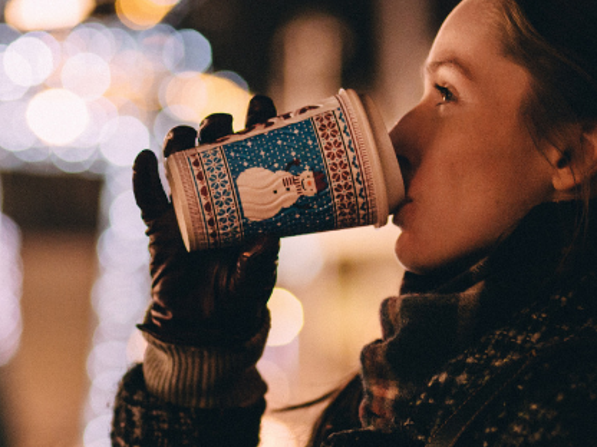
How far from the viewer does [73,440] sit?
7174 mm

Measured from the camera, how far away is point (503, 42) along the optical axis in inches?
37.8

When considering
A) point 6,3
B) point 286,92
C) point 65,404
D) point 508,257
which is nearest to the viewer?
point 508,257

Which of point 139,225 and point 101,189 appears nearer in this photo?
point 139,225

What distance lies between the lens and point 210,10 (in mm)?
7874

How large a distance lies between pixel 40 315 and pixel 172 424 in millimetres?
6546

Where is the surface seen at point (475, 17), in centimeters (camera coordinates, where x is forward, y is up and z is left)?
(99, 24, -21)

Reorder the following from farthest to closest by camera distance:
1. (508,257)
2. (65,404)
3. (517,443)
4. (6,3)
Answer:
(65,404), (6,3), (508,257), (517,443)

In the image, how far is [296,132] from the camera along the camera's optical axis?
1.01 metres

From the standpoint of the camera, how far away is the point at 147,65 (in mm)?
4737

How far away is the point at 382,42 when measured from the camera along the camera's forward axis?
280 inches

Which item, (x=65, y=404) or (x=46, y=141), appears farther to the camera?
(x=65, y=404)

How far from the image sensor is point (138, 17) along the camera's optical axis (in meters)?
4.73

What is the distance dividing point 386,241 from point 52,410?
3.40 m

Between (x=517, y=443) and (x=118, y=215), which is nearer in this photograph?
(x=517, y=443)

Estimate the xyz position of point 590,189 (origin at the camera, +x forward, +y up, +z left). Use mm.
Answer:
(957, 38, -322)

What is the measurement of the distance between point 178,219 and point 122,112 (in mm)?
4074

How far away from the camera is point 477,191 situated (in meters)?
0.95

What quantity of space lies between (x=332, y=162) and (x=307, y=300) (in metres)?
7.31

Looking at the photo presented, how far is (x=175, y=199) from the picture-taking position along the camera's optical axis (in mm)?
1007

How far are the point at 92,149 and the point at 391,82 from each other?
281 centimetres

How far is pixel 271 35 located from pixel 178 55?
433 centimetres

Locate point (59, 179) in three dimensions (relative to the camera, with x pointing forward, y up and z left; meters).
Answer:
(7.26, 0.40, 2.18)
